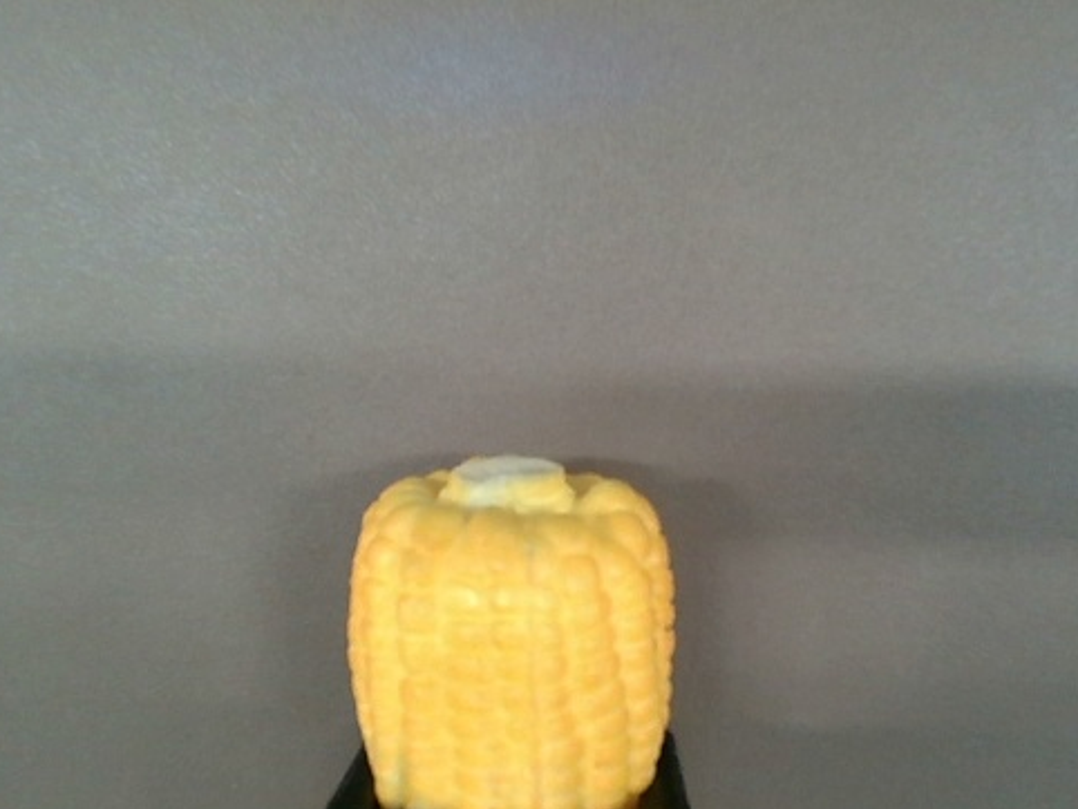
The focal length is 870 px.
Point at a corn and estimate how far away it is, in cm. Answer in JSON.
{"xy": [511, 606], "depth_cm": 12.0}
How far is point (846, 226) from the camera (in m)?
0.147
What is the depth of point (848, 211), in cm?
14.6
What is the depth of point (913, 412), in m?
0.152
